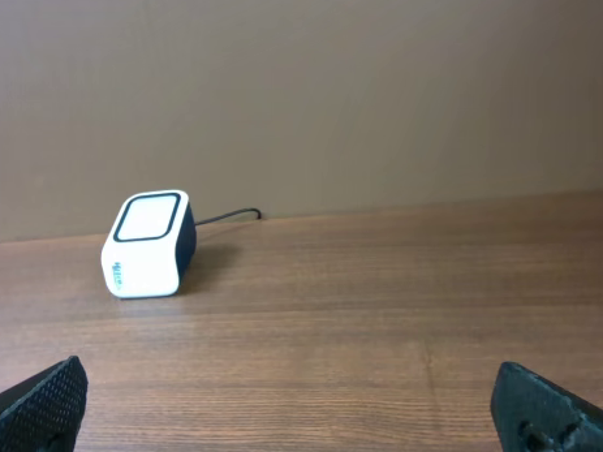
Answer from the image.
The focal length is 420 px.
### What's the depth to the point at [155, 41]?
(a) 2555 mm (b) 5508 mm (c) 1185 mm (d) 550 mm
(d)

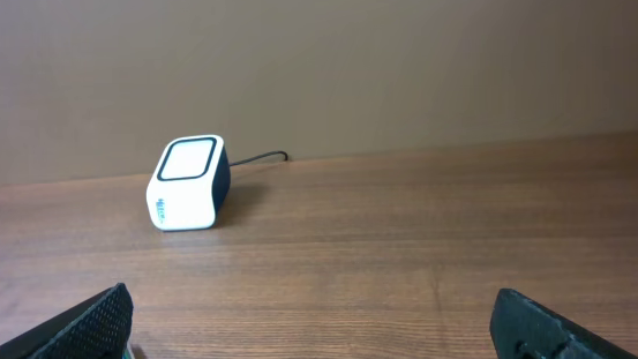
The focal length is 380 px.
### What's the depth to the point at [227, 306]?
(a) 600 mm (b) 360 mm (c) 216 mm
(b)

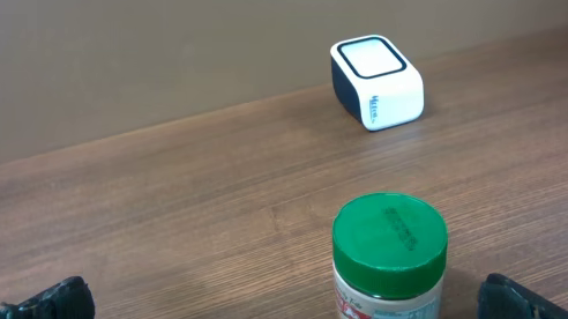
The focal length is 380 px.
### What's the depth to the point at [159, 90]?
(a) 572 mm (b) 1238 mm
(a)

